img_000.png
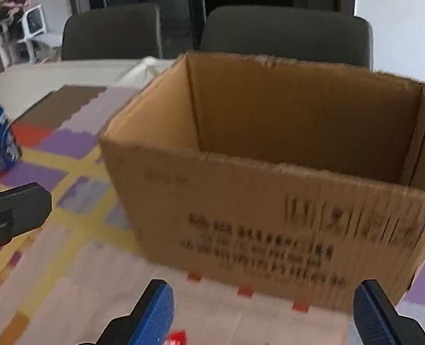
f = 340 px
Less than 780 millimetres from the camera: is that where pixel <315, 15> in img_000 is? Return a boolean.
True
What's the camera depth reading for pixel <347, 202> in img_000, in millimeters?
Its depth is about 171 millimetres.
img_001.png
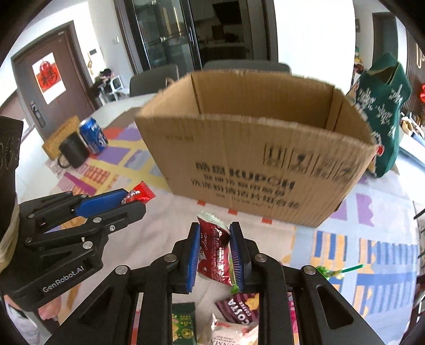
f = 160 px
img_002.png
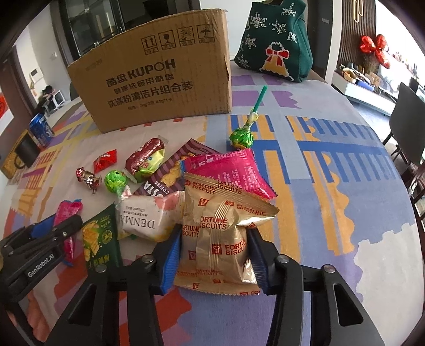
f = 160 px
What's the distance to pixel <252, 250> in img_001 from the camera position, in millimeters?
The camera is 81 millimetres from pixel <252, 250> in img_001.
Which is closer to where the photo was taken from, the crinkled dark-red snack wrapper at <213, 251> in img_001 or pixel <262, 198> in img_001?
It looks like the crinkled dark-red snack wrapper at <213, 251> in img_001 is nearer.
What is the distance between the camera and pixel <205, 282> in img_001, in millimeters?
Estimated at 172 millimetres.
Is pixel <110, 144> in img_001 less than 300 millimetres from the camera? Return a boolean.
False
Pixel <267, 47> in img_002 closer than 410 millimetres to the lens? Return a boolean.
True
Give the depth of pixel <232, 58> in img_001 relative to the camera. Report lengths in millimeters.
The depth is 2517 millimetres.
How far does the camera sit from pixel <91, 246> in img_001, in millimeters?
I'd estimate 65 millimetres.
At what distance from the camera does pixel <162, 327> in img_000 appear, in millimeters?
It's about 104 millimetres away.
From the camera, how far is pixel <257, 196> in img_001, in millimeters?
It's about 177 millimetres away.
